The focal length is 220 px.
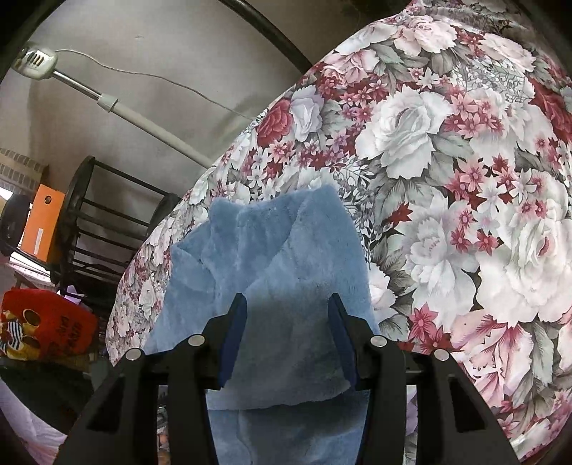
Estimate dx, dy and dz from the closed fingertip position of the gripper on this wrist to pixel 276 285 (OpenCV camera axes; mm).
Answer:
(-10, 0, 62)

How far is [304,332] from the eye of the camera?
0.536 feet

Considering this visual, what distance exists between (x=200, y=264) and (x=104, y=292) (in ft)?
4.294

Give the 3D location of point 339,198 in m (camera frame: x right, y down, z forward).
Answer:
(0.043, -0.038, 0.179)

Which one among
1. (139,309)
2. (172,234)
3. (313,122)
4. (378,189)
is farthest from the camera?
(139,309)

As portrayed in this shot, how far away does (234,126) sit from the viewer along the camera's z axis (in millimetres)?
685

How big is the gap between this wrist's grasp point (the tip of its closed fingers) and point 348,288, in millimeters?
49

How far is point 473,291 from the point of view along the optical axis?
0.334 ft

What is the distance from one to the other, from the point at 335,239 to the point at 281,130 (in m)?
0.152

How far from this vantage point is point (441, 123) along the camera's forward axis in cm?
13.0

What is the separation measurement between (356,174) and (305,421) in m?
0.214

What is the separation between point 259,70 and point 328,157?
1.887 ft

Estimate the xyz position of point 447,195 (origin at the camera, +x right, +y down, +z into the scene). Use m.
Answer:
(0.113, -0.034, 0.123)

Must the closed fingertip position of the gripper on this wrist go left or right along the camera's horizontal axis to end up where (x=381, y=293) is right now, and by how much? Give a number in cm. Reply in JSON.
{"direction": "right", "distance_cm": 6.9}

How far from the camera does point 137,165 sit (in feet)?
2.325

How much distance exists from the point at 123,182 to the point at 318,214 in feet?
3.202

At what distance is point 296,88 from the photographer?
8.81 inches

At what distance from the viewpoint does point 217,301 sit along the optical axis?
262 millimetres

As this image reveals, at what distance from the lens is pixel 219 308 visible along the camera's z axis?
25.5cm

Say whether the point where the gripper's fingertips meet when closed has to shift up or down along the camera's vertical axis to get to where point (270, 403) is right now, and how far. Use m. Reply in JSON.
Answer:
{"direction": "down", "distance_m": 0.109}

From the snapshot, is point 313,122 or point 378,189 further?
point 313,122

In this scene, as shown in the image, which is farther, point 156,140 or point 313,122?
point 156,140

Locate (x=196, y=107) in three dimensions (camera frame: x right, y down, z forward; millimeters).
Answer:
(-301, -451, 583)

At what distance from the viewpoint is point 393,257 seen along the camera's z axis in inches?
5.81

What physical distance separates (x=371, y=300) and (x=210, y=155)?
0.787m

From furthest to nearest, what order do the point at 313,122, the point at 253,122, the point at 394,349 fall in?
the point at 253,122, the point at 313,122, the point at 394,349
